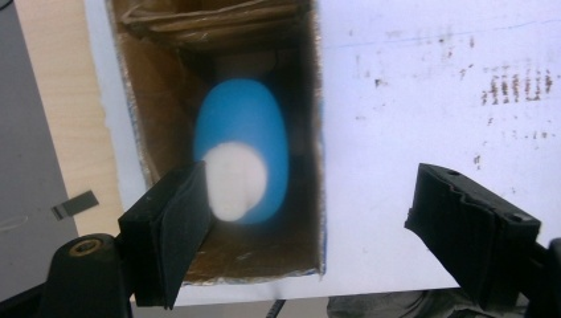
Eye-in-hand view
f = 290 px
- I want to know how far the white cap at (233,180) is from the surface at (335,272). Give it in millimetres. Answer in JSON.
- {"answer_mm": 268}
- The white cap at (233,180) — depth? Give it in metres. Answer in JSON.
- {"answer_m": 0.137}
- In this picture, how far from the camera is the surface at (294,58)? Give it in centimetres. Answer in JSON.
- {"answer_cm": 29.7}
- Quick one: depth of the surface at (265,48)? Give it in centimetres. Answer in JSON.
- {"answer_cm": 27.5}
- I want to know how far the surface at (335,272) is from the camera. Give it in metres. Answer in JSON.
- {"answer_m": 0.353}
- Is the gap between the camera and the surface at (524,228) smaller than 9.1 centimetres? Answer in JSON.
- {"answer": true}
